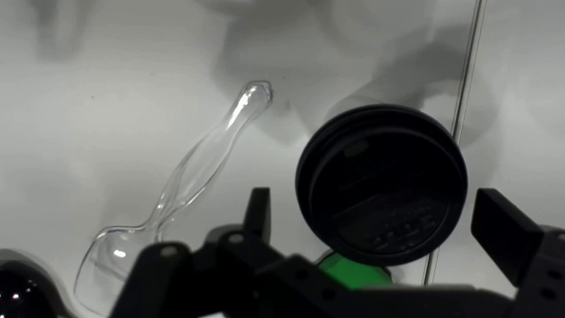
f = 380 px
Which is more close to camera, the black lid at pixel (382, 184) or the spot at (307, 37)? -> the black lid at pixel (382, 184)
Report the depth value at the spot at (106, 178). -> 28.9 cm
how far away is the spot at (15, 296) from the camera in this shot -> 30.9 cm
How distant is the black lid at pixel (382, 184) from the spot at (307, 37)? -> 12.5 cm
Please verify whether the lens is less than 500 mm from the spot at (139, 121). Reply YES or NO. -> YES
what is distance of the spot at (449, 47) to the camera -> 24.1 cm
